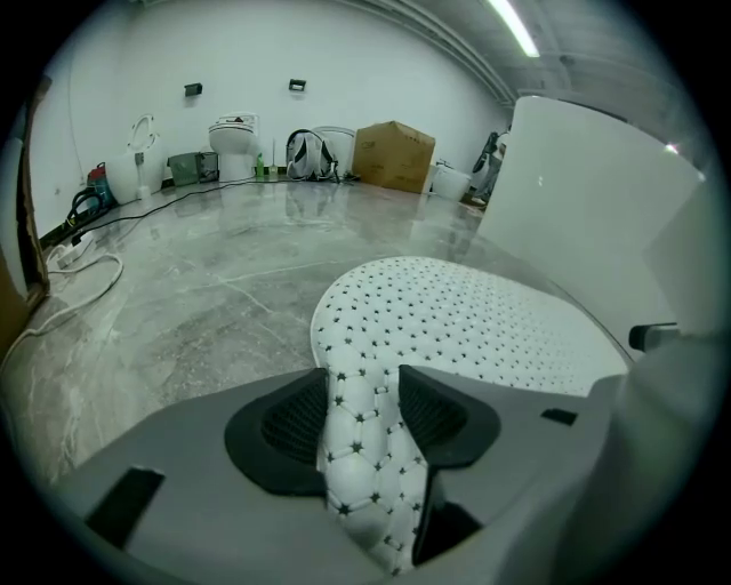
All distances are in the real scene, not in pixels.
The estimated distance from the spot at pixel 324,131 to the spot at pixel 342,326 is 1652 millimeters.
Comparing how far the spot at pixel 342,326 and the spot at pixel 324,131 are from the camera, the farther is the spot at pixel 324,131.
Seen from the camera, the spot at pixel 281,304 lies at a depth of 155 millimeters.
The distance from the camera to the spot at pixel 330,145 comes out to 1146 millimeters.
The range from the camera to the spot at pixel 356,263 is 240 millimeters.
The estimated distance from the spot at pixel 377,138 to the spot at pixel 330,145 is 640 millimeters.
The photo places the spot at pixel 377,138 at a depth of 1452 millimeters.
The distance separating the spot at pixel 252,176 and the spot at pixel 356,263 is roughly 1813 millimeters.
